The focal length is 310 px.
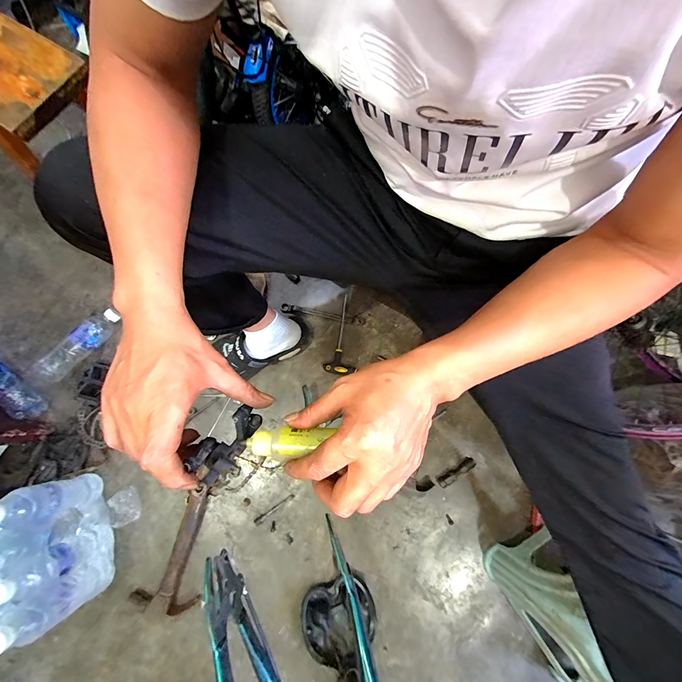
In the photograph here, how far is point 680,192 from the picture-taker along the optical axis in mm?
210

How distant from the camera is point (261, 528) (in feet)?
2.245

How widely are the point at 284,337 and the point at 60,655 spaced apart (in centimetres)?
81.5

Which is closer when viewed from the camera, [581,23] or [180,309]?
[581,23]

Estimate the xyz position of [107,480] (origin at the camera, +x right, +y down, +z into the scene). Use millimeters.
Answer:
(-534, 319, 707)

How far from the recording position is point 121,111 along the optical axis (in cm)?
26.3

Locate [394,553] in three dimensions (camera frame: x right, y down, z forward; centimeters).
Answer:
(11.8, 47.1, 68.5)

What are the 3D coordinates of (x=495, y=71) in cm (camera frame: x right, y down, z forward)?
(7.8, -13.7, 15.7)

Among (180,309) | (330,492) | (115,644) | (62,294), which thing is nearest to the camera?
(330,492)

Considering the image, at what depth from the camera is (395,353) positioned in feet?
2.459

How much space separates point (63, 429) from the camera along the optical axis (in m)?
0.718

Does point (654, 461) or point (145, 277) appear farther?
point (654, 461)

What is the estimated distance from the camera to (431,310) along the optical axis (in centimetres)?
42.8

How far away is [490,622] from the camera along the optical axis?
635mm

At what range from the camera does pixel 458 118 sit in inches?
7.52

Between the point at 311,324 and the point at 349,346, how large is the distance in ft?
0.375

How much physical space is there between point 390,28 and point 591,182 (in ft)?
0.735

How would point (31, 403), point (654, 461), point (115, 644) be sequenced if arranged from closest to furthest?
point (654, 461) < point (115, 644) < point (31, 403)

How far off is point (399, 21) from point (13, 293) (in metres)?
1.086

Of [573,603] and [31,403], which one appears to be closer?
[573,603]

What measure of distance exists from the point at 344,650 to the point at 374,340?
62.3cm

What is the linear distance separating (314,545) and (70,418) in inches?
24.96

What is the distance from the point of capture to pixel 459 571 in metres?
0.665
